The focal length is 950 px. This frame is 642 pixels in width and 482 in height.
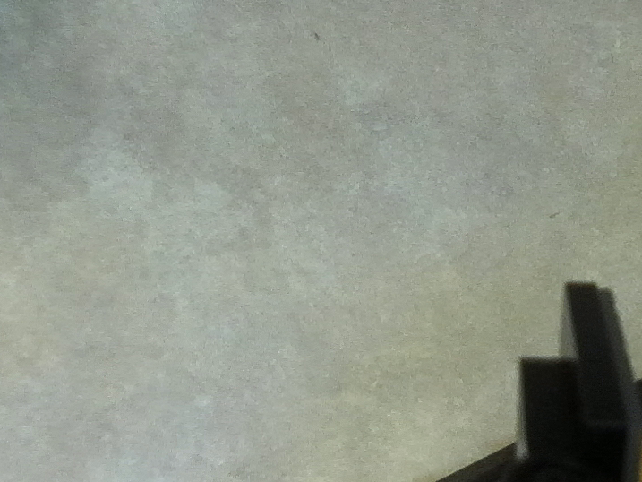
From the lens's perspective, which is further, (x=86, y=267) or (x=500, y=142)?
(x=86, y=267)

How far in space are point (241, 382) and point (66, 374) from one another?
0.272 ft

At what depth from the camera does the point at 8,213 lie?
17.55 inches

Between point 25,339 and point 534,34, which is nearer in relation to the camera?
point 534,34

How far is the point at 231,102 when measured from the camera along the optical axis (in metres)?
0.418

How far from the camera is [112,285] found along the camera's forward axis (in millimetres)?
455

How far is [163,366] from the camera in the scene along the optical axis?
0.469m

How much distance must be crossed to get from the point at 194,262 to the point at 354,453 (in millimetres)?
126

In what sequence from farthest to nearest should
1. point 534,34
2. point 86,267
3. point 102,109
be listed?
1. point 86,267
2. point 102,109
3. point 534,34

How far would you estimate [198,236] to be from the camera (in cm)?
44.2

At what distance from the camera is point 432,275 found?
439 millimetres

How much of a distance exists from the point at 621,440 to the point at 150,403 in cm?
39.3

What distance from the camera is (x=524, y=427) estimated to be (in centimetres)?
12.0

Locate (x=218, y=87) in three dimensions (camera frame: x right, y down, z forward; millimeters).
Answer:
(-43, -66, 416)

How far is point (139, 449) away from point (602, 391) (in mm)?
404

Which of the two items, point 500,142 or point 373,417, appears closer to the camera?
point 500,142

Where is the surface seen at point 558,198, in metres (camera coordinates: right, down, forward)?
(0.108, -0.019, 0.420)

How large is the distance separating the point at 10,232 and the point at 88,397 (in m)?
0.089

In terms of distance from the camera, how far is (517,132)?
1.346 feet

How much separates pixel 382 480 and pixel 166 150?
0.648 feet

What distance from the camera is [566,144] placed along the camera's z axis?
410 millimetres

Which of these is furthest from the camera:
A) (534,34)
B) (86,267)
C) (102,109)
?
(86,267)

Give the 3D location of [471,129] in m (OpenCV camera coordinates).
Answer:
(0.066, -0.049, 0.412)
